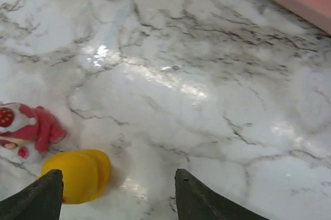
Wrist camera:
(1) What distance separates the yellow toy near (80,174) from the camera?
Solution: 19.0 cm
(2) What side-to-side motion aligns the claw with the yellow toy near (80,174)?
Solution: left: 2.6 cm
